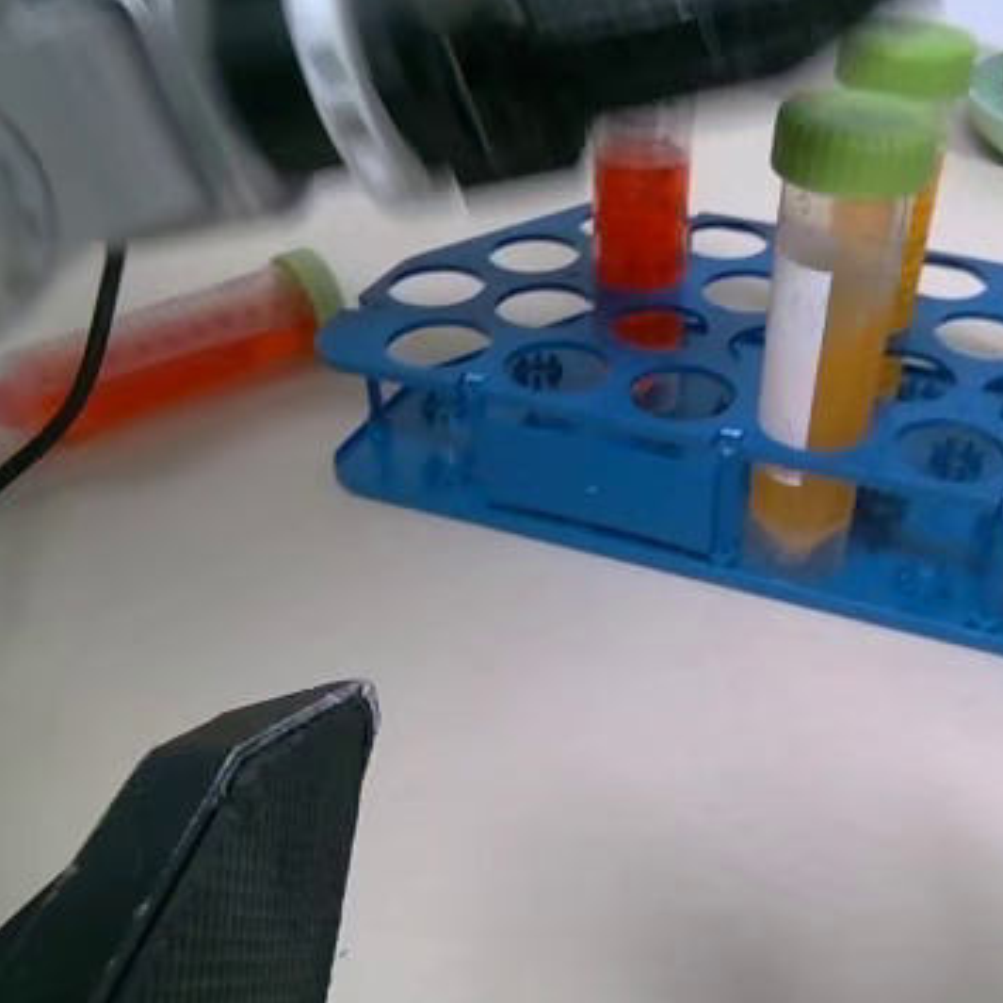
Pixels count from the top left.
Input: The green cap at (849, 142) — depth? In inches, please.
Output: 8.7 in
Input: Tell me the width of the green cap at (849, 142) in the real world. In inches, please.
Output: 1.3 in
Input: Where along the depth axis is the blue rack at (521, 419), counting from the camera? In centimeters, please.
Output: 28.6 cm
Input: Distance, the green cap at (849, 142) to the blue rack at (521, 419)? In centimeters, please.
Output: 10.7 cm
